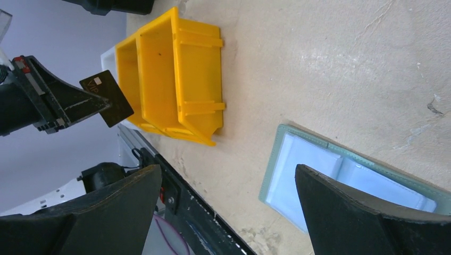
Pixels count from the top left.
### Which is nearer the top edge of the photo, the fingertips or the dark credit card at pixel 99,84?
the dark credit card at pixel 99,84

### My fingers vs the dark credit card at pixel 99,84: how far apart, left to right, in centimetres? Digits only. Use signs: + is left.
20.8

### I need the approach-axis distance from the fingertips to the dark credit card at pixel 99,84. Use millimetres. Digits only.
226

